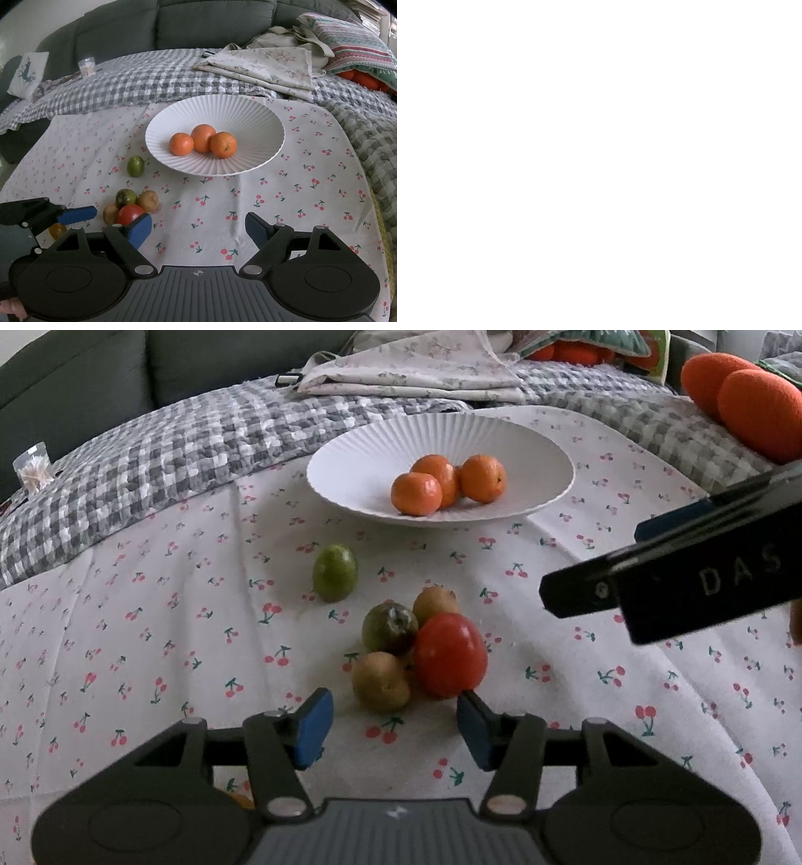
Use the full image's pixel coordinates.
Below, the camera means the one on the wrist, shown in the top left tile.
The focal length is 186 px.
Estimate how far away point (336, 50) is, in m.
0.349
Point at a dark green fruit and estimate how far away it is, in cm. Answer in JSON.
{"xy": [126, 196], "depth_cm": 21.5}
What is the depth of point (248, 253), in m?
0.178
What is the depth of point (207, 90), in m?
0.399
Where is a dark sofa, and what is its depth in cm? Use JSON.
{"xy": [211, 22], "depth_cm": 65.3}
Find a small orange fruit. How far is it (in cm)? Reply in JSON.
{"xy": [57, 228], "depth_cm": 19.0}
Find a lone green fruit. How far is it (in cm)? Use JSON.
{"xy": [135, 167], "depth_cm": 25.8}
